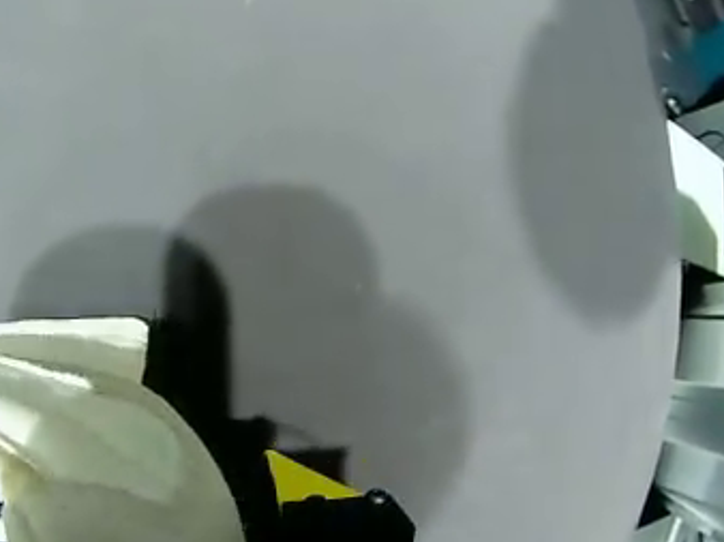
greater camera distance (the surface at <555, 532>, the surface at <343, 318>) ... surface at <555, 532>
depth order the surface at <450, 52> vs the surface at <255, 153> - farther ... surface at <450, 52>
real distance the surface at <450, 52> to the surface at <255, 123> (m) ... 0.09
